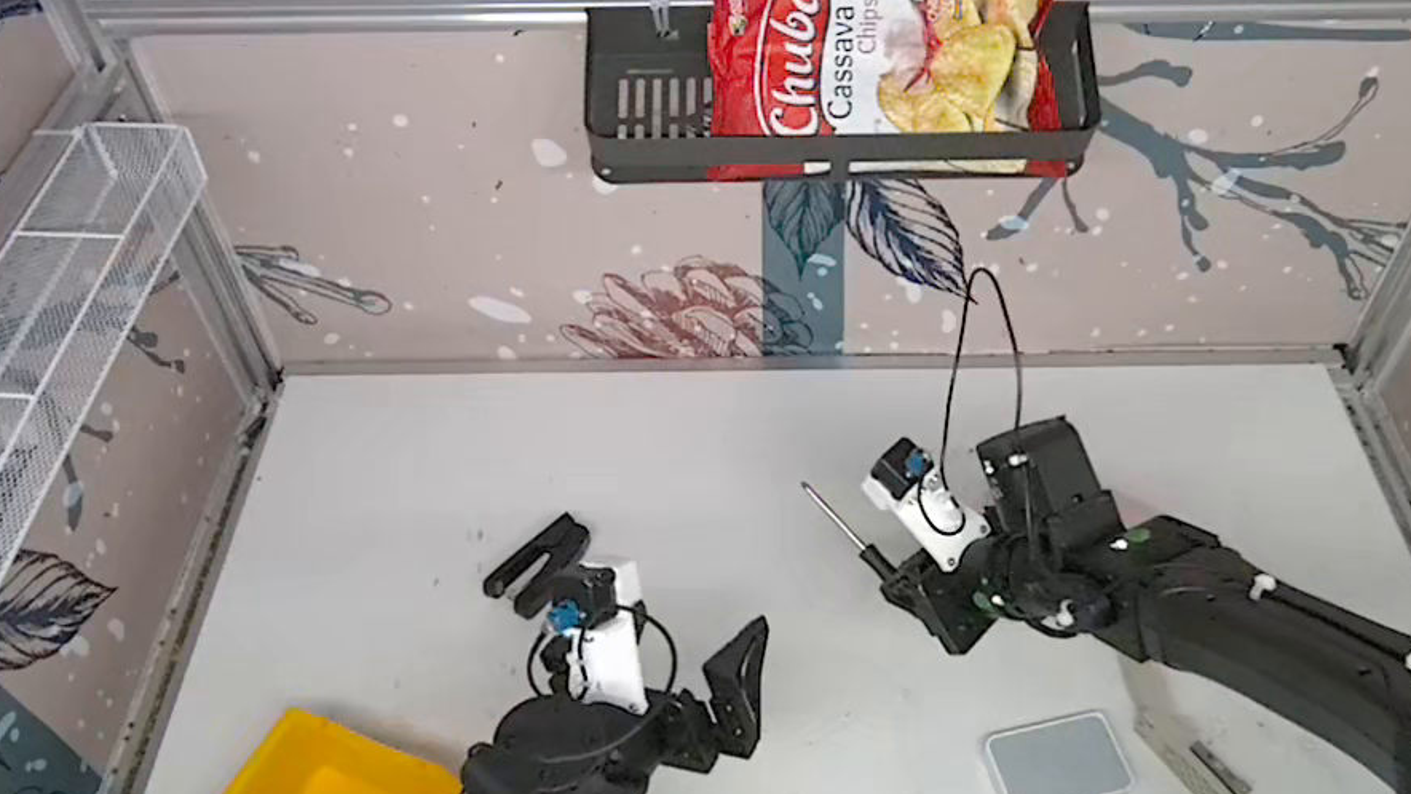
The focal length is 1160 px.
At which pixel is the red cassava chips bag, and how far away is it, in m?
(810, 37), 0.890 m
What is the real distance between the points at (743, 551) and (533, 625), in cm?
20.1
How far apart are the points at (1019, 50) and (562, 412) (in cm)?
60.7
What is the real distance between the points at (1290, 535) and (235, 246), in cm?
106.0
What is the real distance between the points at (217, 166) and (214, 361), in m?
0.228
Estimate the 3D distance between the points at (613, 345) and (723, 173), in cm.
36.8
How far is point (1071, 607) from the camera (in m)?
0.682
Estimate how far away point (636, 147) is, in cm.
94.2
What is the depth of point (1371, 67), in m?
1.025
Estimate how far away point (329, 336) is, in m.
1.249
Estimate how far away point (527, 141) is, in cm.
108.1
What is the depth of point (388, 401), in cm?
122.9
